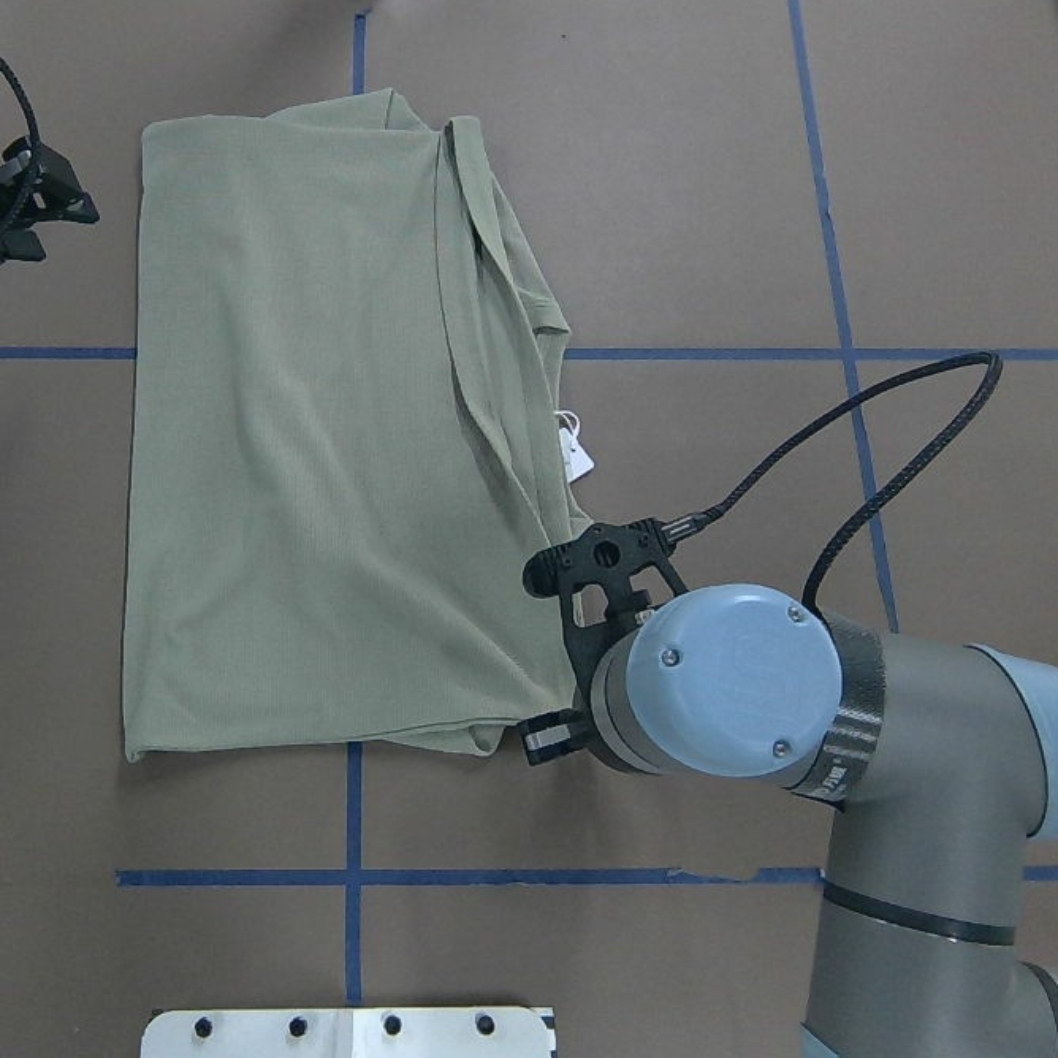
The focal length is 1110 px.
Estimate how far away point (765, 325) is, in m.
0.91
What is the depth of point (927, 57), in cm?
101.6
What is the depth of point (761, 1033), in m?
0.73
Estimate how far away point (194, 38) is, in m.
1.02
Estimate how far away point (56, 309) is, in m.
0.91
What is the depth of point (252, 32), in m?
1.02
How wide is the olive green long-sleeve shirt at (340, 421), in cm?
33.7
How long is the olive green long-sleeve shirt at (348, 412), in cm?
56.0
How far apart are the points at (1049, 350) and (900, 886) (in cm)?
62.5
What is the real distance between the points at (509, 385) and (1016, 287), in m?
0.44
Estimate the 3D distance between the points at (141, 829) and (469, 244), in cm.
52.7
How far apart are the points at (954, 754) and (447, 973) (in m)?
0.41
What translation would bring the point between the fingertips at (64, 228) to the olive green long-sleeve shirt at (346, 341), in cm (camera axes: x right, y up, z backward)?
19.3, -6.3, -11.6
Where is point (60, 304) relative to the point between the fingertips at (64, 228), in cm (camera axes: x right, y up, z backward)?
-4.2, -3.1, -13.5
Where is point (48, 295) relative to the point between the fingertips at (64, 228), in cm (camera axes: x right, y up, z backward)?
-5.4, -2.2, -14.1
